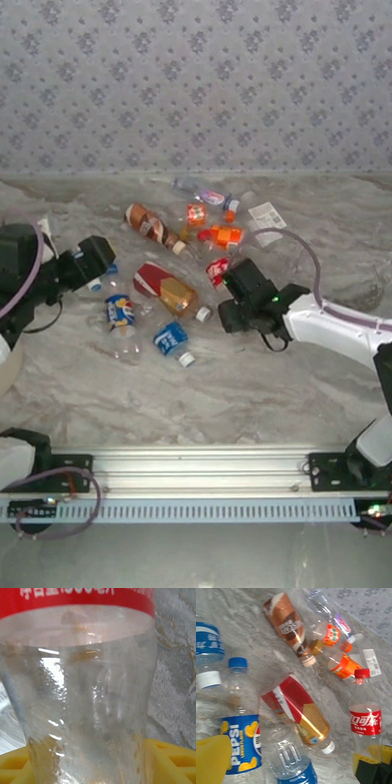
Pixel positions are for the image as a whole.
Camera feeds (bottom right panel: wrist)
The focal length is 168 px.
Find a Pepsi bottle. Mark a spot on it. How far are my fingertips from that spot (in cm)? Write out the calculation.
Where the fingertips would meet: pixel (312, 744), depth ≈ 9.3 cm
Pepsi bottle: pixel (240, 739), depth ≈ 23.3 cm
Forward = object depth - fingertip depth = 23.3 - 9.3 = 14.0 cm
Right of the fingertips ≈ -10.0 cm
Down from the fingertips ≈ 4.6 cm
Distance = sqrt(forward^2 + right^2 + down^2) = sqrt(14.0^2 + (-10.0)^2 + 4.6^2) = 17.8 cm
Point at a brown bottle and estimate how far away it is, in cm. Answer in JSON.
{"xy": [286, 621], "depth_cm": 34.2}
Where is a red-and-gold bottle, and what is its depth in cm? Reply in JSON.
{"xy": [299, 711], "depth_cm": 29.7}
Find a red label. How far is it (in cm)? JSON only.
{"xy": [366, 715], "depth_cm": 31.6}
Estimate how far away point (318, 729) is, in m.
0.31
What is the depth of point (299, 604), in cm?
45.2
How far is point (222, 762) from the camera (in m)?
0.09
